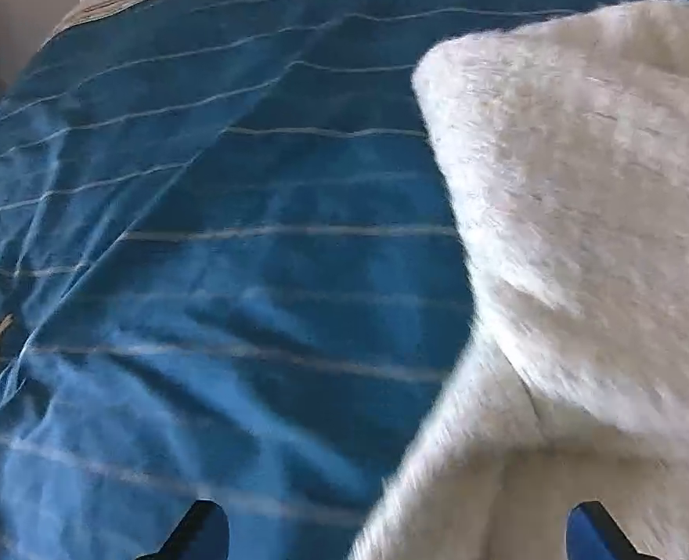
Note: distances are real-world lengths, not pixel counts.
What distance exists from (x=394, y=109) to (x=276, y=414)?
18.1cm

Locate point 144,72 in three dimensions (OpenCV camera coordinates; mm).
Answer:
(-176, -188, 374)

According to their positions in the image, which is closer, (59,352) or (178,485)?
(178,485)

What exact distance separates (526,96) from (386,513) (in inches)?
6.89

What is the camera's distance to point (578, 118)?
180 mm

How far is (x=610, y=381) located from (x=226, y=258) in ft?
0.636

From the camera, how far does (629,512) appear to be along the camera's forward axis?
0.136 metres

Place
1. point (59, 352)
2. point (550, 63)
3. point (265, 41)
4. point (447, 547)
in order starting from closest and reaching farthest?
point (447, 547) → point (550, 63) → point (59, 352) → point (265, 41)

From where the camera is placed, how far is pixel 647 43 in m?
0.194

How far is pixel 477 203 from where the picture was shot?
180 mm

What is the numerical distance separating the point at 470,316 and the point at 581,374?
0.065 meters

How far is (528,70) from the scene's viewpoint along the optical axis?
0.192 meters

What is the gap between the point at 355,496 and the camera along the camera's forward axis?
7.12 inches

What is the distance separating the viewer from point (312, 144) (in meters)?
0.275

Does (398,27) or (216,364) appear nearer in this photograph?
(216,364)

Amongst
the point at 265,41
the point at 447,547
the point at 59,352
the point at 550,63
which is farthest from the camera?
the point at 265,41

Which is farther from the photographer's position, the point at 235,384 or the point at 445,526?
the point at 235,384

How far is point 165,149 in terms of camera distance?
1.030ft

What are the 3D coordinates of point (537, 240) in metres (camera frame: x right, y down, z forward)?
(0.070, -0.016, 0.168)

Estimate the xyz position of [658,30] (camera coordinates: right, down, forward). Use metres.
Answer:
(0.157, -0.145, 0.195)

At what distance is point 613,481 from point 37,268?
37.6cm

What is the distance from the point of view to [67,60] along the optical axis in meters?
0.444

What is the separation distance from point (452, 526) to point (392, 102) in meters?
0.230
